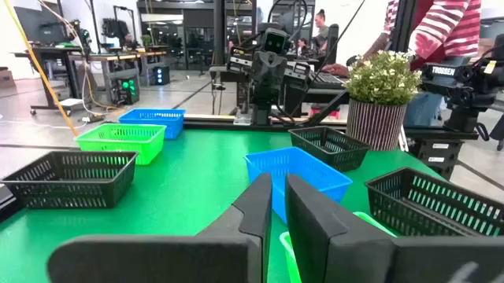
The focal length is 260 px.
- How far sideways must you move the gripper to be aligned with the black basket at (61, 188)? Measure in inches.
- 10.9in left
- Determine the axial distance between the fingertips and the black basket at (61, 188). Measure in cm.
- 21.0cm
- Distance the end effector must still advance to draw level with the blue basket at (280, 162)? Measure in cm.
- 34.1cm
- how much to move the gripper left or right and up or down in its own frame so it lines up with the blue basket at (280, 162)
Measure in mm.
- 38mm right, 140mm down
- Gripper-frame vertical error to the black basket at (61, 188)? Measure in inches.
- 4.8in down
